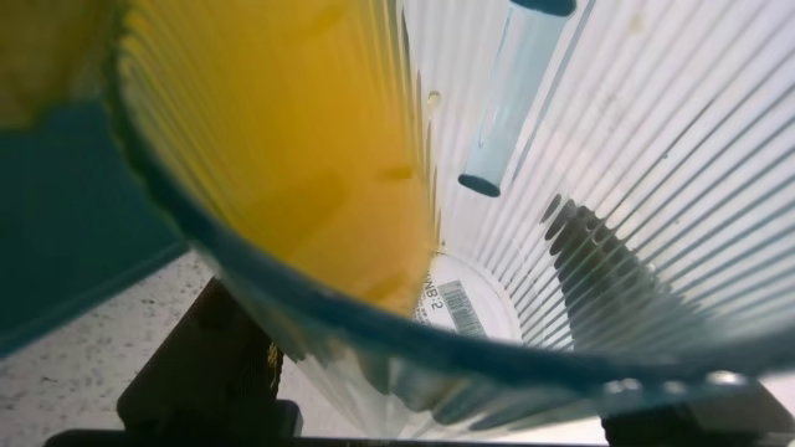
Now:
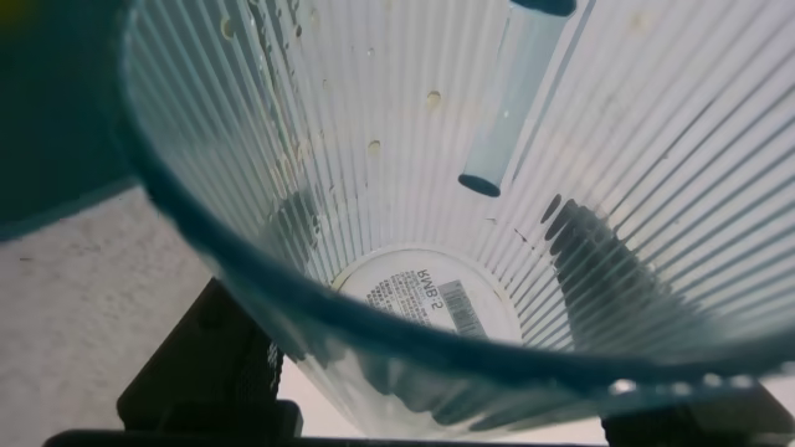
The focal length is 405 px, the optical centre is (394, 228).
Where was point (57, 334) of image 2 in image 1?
hidden
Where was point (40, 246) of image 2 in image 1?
[160, 288]
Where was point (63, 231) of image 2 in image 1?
[178, 272]
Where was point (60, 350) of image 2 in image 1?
hidden
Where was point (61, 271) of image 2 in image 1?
[180, 310]
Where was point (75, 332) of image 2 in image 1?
hidden
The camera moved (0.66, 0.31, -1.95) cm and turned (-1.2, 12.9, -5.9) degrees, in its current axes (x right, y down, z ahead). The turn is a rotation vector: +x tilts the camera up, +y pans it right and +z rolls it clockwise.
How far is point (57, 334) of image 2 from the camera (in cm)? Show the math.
In image 1: hidden, so can't triangulate
Estimated depth ~ 21.2 cm
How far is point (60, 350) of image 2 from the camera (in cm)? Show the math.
In image 1: hidden, so can't triangulate
Estimated depth ~ 21.7 cm
